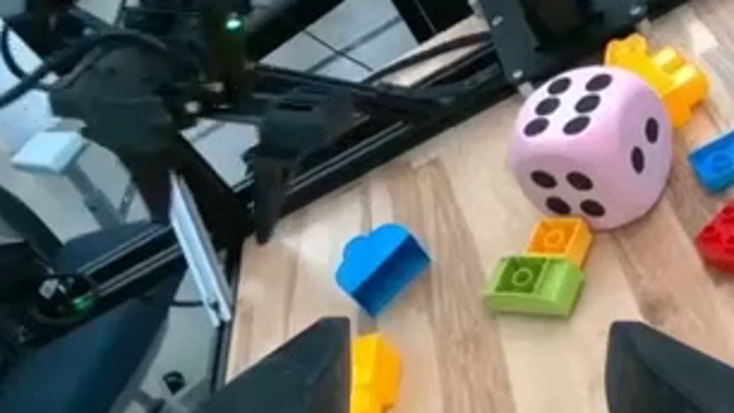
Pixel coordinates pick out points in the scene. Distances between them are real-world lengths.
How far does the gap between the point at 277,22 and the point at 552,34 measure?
0.463 meters

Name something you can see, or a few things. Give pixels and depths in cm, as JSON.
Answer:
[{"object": "blue block", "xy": [380, 265], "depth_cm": 56.5}]

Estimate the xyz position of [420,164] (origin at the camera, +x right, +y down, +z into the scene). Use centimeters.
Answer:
(4.9, -3.7, 68.7)

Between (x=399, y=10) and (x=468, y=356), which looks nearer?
(x=468, y=356)

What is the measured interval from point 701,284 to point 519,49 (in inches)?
12.10

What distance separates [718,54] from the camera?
1.860 feet

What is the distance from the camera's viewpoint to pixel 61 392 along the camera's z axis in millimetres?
1377

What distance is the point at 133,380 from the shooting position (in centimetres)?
147.4

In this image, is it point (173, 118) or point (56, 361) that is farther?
point (56, 361)

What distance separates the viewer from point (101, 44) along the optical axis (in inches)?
16.48

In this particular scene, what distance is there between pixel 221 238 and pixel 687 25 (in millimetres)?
458

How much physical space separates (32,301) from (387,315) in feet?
1.421

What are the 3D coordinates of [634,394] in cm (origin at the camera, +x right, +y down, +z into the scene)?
(3.3, 2.3, 9.3)

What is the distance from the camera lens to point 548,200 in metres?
0.510

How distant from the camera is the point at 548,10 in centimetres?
63.8

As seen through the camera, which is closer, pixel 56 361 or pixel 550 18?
pixel 550 18

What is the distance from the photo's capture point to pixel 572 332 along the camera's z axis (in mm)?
465

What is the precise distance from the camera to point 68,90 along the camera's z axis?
1.381 feet
